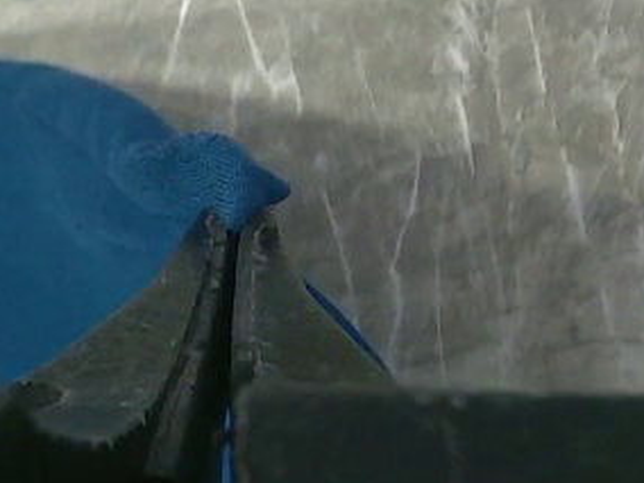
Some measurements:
pixel (617, 121) distance from lens ... 26.2 centimetres
est. distance pixel (592, 55) to pixel (407, 477) ... 25.1 centimetres
pixel (592, 55) camera distance ... 26.4 centimetres
closer to viewer pixel (450, 85) vs pixel (314, 407) ... Pixel (314, 407)
distance between pixel (486, 125) and pixel (314, 407) ... 24.7 centimetres
pixel (407, 477) z distance from camera ... 3.3 centimetres
pixel (615, 46) to pixel (617, 121) straight line ... 2.2 centimetres
